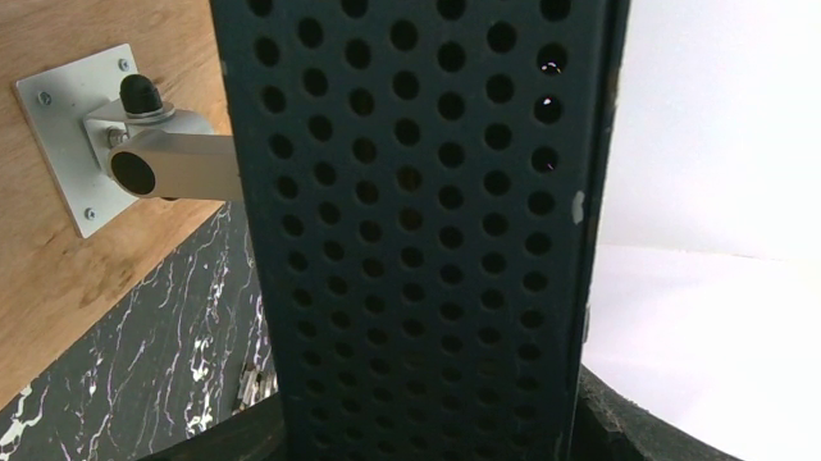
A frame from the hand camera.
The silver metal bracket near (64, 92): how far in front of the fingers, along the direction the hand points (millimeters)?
approx. 217 mm
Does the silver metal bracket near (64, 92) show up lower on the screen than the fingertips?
no
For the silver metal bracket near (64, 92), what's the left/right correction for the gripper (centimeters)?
23.5 cm left
